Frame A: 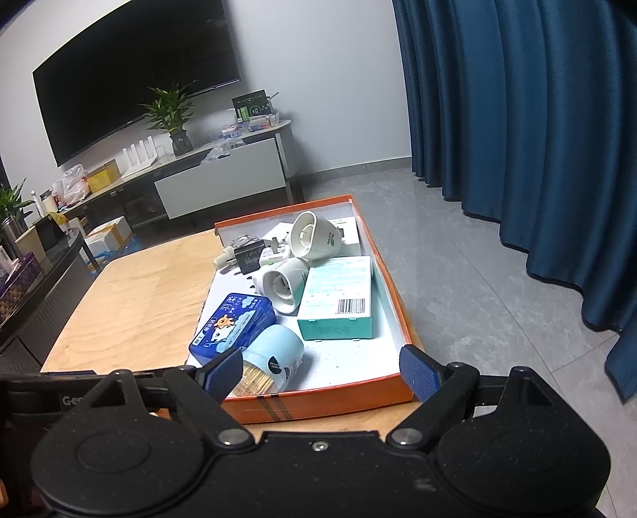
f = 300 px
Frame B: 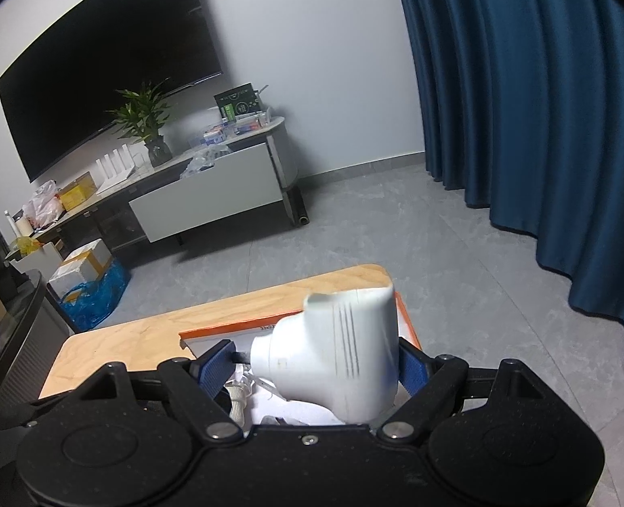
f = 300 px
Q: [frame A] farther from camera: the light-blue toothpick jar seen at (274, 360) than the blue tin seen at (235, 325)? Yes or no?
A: no
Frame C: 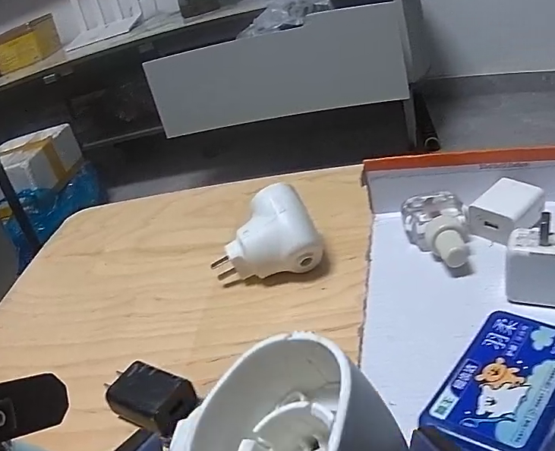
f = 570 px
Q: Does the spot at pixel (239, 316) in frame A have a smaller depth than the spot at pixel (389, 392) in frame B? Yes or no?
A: no
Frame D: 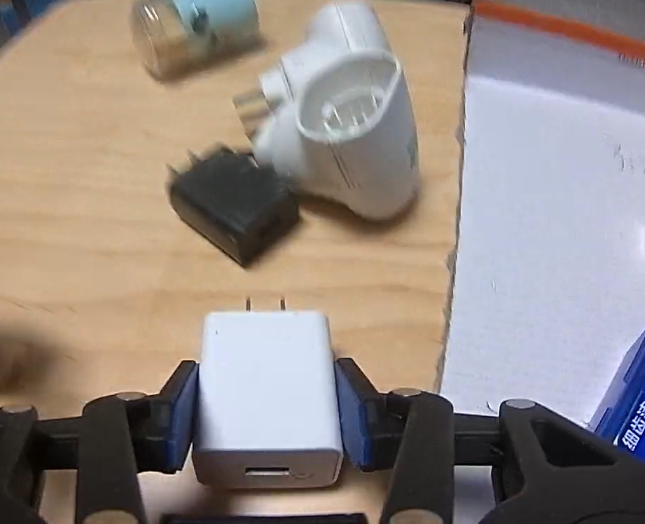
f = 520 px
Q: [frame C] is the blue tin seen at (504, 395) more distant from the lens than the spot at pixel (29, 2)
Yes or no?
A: no
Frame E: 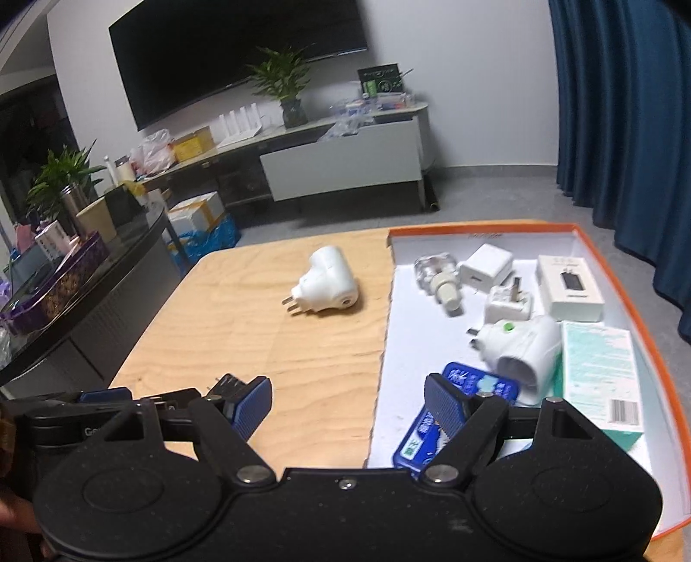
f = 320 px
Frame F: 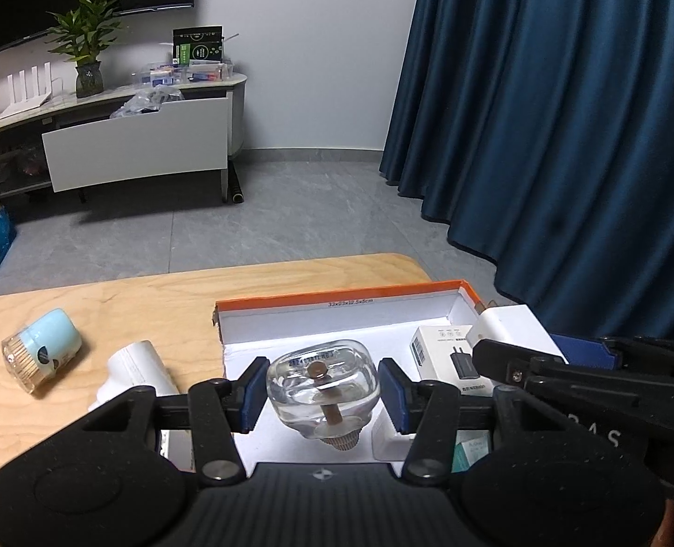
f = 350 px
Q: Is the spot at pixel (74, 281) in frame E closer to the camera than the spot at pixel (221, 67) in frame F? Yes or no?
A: yes
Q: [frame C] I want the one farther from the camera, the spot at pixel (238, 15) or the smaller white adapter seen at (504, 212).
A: the spot at pixel (238, 15)
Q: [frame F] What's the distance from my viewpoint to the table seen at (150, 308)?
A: 299 millimetres
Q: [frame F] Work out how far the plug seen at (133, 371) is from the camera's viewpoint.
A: 190 millimetres
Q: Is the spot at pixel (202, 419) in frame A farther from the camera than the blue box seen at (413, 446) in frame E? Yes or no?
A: no
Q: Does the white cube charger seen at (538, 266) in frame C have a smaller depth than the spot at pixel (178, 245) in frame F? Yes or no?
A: yes
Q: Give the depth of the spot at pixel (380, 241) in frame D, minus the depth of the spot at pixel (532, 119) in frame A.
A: -432 millimetres
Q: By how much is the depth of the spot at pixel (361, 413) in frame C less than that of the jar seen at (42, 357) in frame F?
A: 99 millimetres
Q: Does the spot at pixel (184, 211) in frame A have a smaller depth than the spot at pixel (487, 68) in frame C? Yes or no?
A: yes
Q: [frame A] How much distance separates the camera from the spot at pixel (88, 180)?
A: 1325 millimetres
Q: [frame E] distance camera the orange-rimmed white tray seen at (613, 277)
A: 225 millimetres
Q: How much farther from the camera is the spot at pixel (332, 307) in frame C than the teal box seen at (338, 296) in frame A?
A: 58 millimetres
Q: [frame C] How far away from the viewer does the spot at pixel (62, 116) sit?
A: 1521 millimetres
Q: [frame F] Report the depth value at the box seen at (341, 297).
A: 287 millimetres
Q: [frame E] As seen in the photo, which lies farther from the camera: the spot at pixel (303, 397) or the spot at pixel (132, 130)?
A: the spot at pixel (132, 130)
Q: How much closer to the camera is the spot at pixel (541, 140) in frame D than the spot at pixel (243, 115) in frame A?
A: 1172 millimetres
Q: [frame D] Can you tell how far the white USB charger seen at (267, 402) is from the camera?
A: 126 millimetres
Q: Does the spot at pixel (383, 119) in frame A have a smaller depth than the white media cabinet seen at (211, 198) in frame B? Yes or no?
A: no
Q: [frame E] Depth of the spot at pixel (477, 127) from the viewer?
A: 1345 millimetres
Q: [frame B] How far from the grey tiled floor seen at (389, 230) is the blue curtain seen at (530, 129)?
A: 665 millimetres
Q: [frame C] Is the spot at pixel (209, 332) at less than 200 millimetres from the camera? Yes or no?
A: no
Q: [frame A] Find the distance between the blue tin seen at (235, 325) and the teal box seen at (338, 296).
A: 115 millimetres
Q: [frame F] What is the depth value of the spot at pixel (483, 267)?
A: 1147 millimetres
